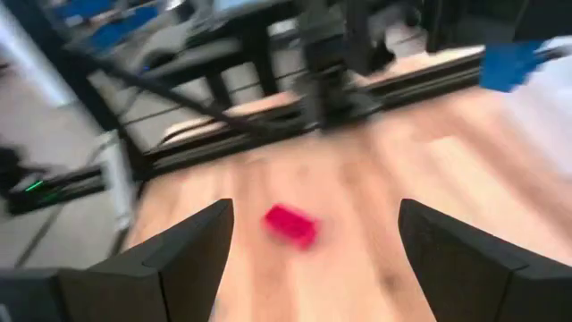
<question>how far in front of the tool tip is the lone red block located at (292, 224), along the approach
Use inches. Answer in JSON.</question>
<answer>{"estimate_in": 7.9}</answer>
